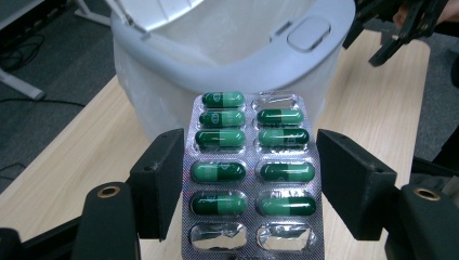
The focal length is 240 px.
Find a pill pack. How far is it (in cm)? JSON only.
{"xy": [252, 205], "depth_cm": 8.2}
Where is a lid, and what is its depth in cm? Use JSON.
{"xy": [145, 13], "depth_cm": 22.5}
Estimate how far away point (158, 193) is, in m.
0.068
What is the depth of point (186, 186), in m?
0.085
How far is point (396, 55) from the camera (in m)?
0.483
